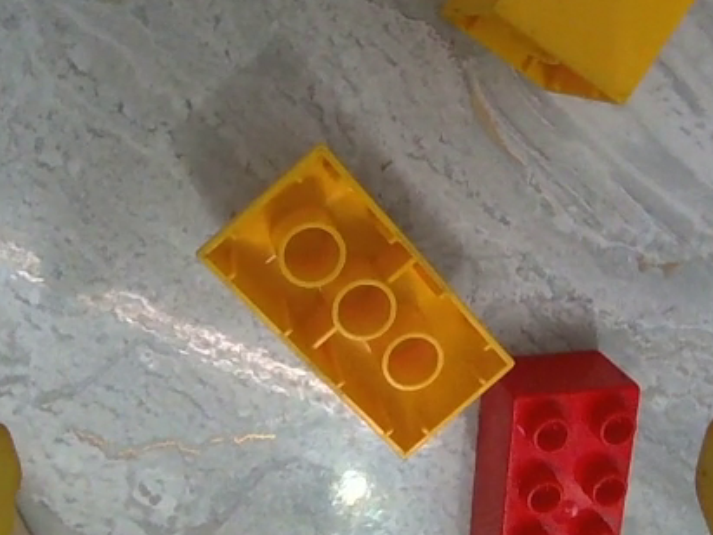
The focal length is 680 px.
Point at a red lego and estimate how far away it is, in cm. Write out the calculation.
Position in the image: (550, 478)
Edge pixels: (474, 477), (626, 489)
Span in pixels = √((626 - 474)² + (489 - 477)²) = 152 px
Actual span ≈ 3.6 cm
Distance from the camera = focal length × actual span / span in pixels = 680 × 3.6 / 152 = 16.1 cm
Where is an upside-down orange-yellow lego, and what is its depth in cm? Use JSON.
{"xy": [359, 304], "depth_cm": 14.1}
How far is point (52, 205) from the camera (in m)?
0.143
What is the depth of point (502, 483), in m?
0.159
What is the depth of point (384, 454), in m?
0.171
